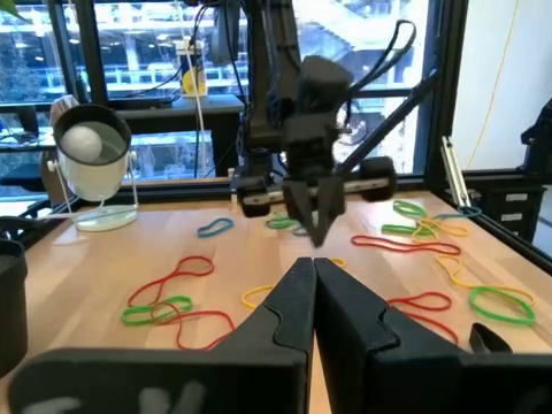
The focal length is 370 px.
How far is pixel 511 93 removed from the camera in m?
2.46

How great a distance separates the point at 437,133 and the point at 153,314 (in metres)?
0.61

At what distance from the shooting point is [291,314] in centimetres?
7.0

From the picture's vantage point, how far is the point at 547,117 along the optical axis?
2.408 ft

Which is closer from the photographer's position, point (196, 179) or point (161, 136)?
point (196, 179)

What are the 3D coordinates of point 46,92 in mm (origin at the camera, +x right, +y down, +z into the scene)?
(-1771, -883, 2863)

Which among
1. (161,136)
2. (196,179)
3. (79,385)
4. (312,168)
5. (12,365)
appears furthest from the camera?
(161,136)

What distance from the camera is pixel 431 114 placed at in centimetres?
72.3

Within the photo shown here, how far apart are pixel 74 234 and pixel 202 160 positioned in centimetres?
58.8

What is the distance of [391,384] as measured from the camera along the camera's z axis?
5.4 cm

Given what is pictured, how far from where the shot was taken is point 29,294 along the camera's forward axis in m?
0.45

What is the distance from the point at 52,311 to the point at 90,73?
87.3 cm

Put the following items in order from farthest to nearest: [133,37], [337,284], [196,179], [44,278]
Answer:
[133,37] → [196,179] → [44,278] → [337,284]

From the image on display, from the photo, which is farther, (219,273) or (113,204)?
(113,204)

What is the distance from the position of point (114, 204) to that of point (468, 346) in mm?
665

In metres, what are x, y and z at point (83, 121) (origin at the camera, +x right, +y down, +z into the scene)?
(-0.309, -0.137, 0.595)

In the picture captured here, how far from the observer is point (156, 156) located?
7.947ft

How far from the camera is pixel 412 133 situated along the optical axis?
80.4 cm

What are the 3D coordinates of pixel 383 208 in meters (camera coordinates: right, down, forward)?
(0.198, 0.003, 0.684)

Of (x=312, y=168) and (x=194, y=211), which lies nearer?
(x=312, y=168)

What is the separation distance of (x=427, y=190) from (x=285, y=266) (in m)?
0.43

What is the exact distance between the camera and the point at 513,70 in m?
2.40

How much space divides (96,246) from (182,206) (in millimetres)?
197
